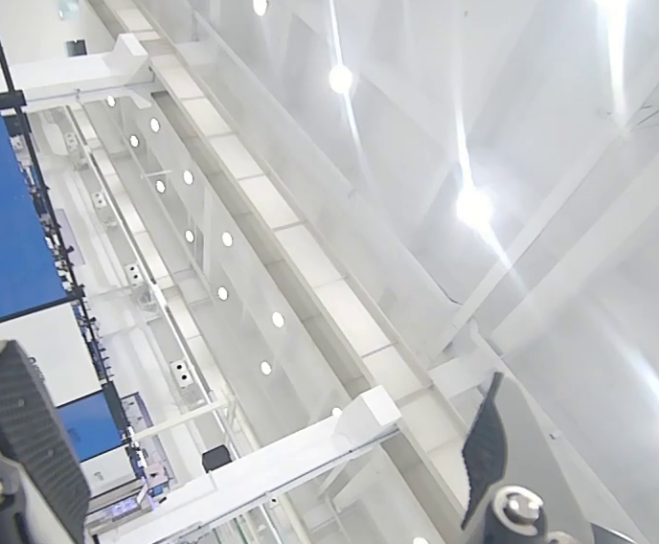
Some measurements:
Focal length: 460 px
(1) How far into the scene is the spot at 126,474, counting from the camera?
Solution: approx. 17.0ft
(2) Say the depth of the spot at 14,328.
Solution: approx. 9.7ft
(3) Between the spot at 57,359 and the spot at 55,281, which is further from where the shot was taken?
Solution: the spot at 57,359
(4) In three-dimensional space, how far apart are the spot at 50,312 and the spot at 14,328?
Solution: approx. 0.9ft
